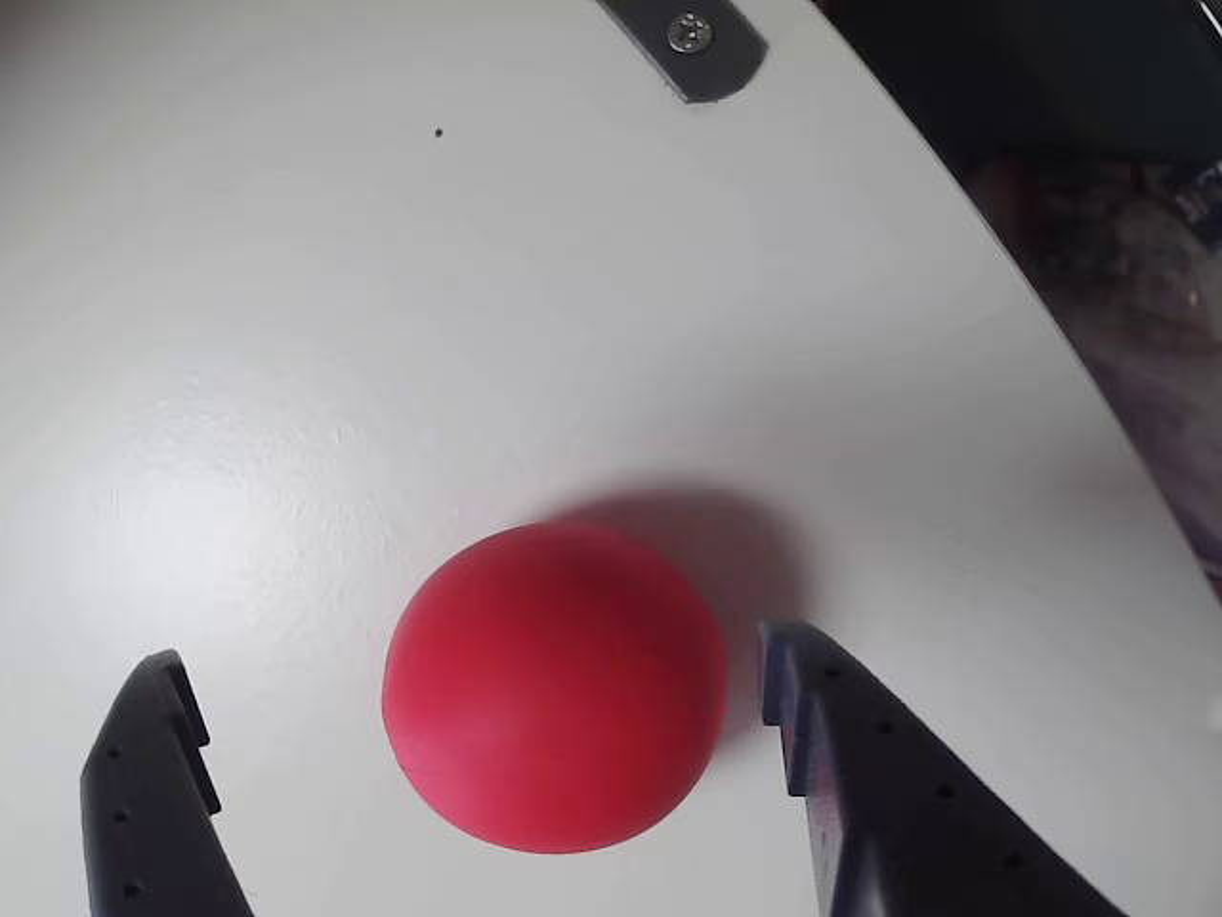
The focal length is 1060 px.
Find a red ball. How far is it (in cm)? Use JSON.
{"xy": [554, 692], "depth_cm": 15.8}
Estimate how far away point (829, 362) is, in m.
0.202
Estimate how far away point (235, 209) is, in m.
0.199
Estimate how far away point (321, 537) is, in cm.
20.4
